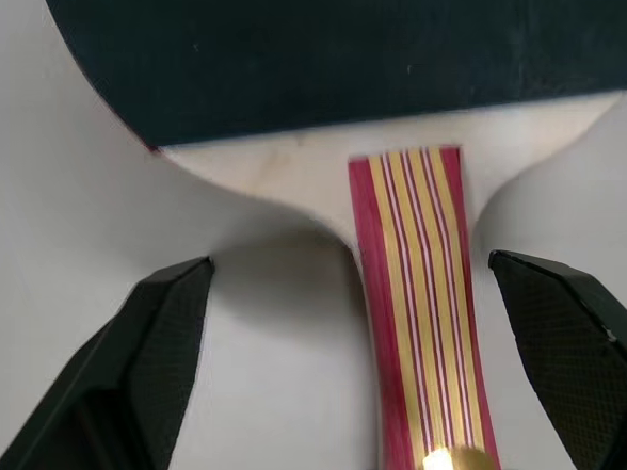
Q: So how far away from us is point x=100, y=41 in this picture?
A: 8.5 cm.
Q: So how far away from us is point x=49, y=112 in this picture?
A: 9.8 cm.
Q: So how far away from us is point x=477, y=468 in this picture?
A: 9.1 cm.
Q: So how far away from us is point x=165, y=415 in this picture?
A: 7.1 cm.
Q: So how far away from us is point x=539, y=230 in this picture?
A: 12.0 cm.
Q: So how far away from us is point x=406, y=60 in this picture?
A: 10.0 cm.
